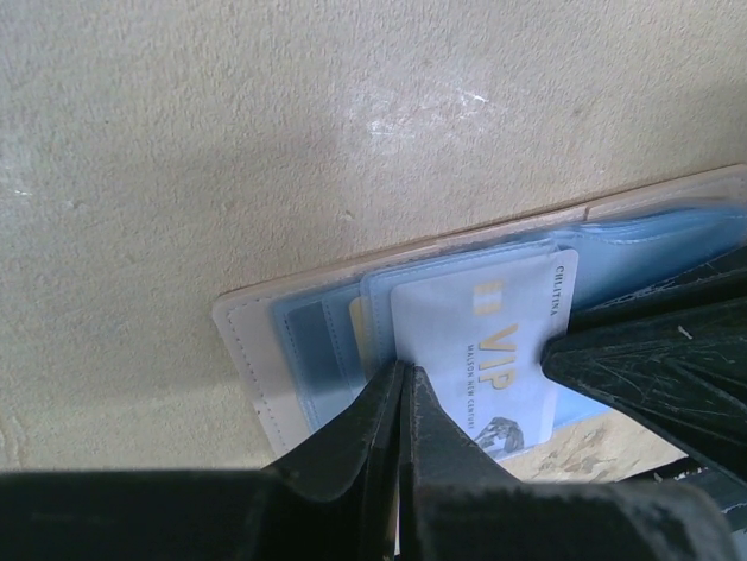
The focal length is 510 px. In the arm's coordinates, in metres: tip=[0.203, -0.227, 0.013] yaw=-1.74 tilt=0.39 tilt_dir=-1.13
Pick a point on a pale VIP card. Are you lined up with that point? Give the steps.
Pale VIP card: at (476, 317)
Spot straight below the gripper: (395, 355)
Offset right in the picture ≈ 0.024 m
Offset up in the picture ≈ 0.013 m
Picture right, in the arm's axes = (cos(yaw), sin(yaw)) = (cos(-1.74), sin(-1.74)) = (-0.168, -0.986)
Picture up, in the arm's axes = (-sin(yaw), cos(yaw)) = (0.986, -0.168)
Move = offset right × picture right + offset up × picture up = 0.024 × (-0.168, -0.986) + 0.013 × (0.986, -0.168) = (0.009, -0.026) m
New position = tip + move = (0.203, -0.227) + (0.009, -0.026) = (0.212, -0.253) m
Distance to move = √(0.009² + (-0.026)²) = 0.028 m
Lined up (within 0.02 m)? 0.028 ≥ 0.02, so no
